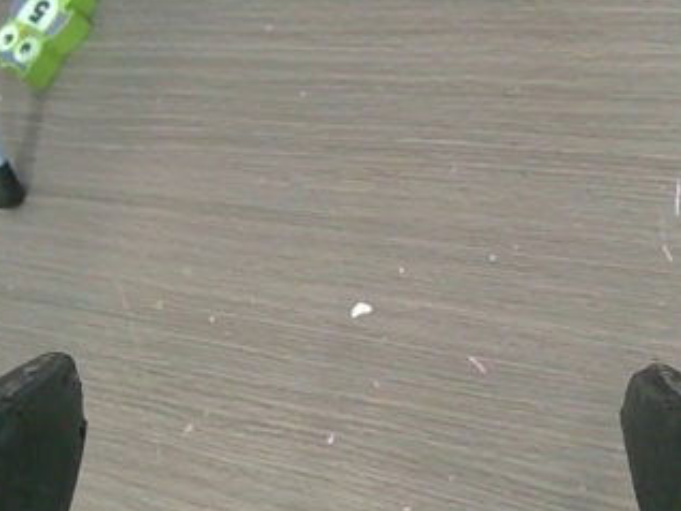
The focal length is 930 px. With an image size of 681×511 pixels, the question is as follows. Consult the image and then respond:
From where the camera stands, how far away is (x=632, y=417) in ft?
0.472

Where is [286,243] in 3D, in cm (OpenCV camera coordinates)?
(-2.7, -0.6, 47.7)

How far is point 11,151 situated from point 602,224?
1.206 feet

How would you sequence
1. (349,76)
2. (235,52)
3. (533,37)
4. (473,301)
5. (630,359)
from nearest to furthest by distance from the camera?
1. (630,359)
2. (473,301)
3. (533,37)
4. (349,76)
5. (235,52)

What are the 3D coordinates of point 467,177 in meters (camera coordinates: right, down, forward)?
(0.062, -0.038, 0.448)

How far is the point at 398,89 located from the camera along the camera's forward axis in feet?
1.582

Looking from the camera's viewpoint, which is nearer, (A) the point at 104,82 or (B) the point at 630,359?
(B) the point at 630,359

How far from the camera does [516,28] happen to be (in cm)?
46.5

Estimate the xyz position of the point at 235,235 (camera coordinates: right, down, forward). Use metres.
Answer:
(-0.055, -0.011, 0.493)

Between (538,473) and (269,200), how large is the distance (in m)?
0.199

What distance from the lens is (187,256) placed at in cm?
50.0

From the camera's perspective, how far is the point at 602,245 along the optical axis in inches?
16.07

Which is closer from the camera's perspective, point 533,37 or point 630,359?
point 630,359

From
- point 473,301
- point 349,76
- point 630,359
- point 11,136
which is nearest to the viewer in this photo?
point 630,359

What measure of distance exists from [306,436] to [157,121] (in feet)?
0.703

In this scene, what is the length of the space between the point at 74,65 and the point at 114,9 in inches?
1.72

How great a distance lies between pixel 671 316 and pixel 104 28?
1.275ft

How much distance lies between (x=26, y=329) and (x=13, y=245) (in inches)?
2.25

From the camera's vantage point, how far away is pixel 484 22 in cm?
47.4

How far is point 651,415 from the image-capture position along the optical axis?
5.24 inches

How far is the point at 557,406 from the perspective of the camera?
0.392 metres

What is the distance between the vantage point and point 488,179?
443 mm

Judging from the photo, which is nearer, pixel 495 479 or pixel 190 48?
pixel 495 479
